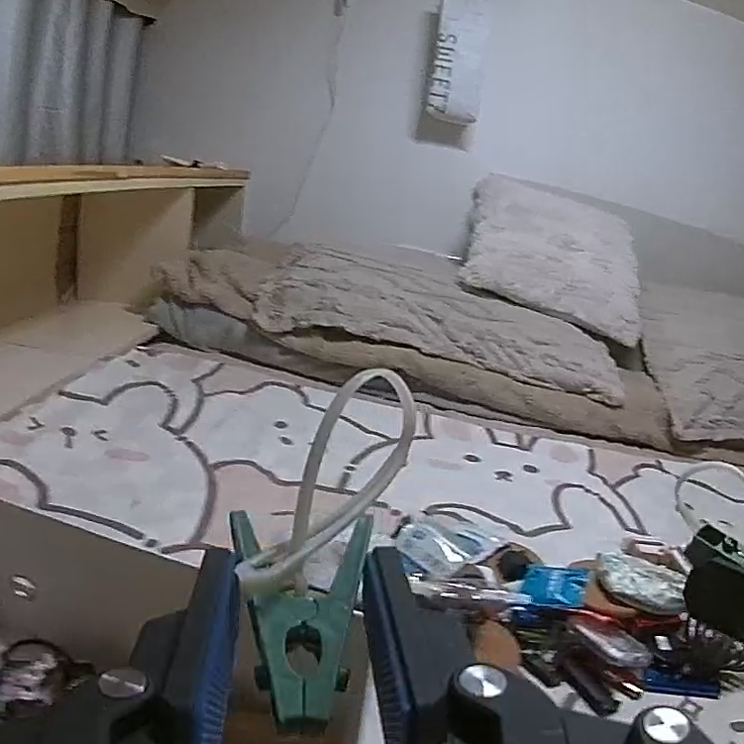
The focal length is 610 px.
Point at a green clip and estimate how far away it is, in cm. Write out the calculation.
Position in the image: (288, 621)
Endpoints: (250, 614), (349, 629)
Size in pixels = √((349 - 250)² + (629 - 614)²) = 100 px
Physical size ≈ 1.9 cm
Depth = focal length · physical size / size in pixels = 610 · 1.9 / 100 = 11.6 cm
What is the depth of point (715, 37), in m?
1.002
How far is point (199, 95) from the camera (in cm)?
134.5
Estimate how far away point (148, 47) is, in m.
1.315
